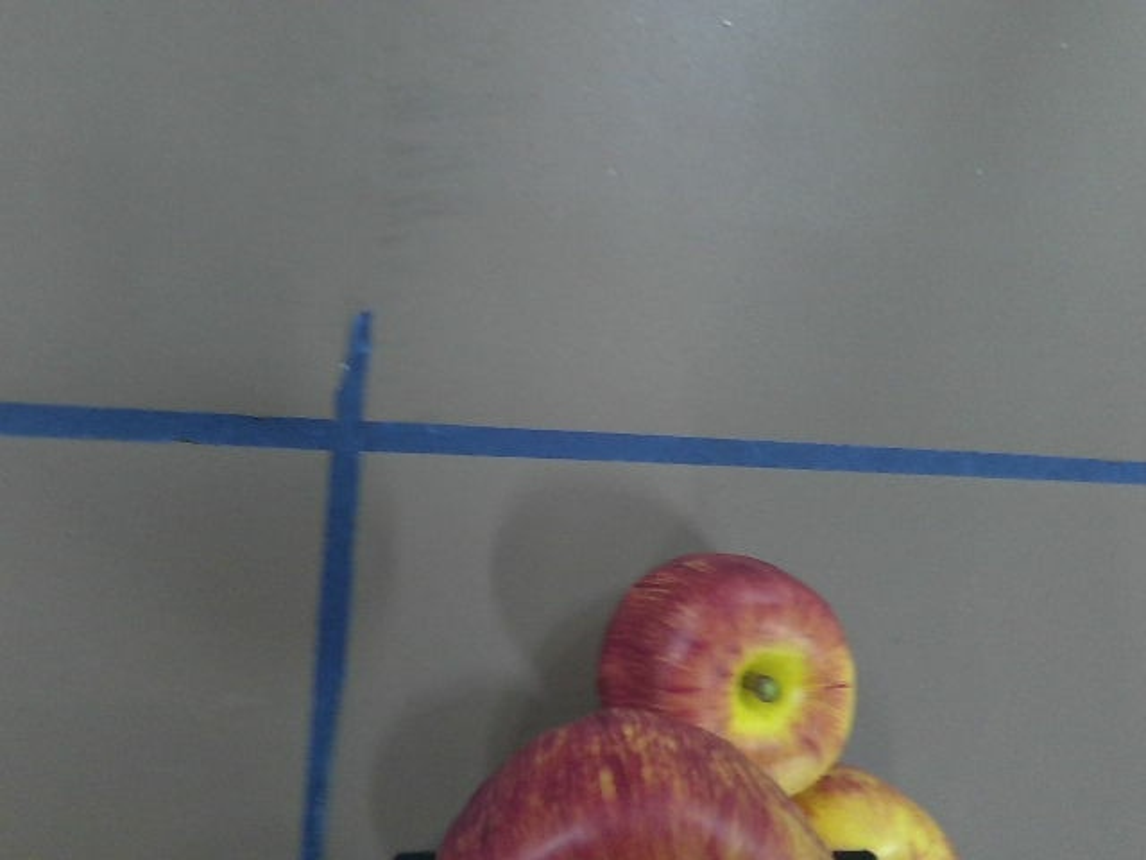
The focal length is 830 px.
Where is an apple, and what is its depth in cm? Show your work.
Location: (722, 644)
Endpoints: (620, 602), (853, 713)
Span in pixels = √((853 − 620)² + (713 − 602)²) = 258 px
True span ≈ 7.2 cm
Distance = focal length × true span ÷ span in pixels = 830 × 7.2 ÷ 258 = 23.2 cm
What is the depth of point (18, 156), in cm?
24.1
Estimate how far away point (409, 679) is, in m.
0.26
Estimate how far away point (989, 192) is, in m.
0.33
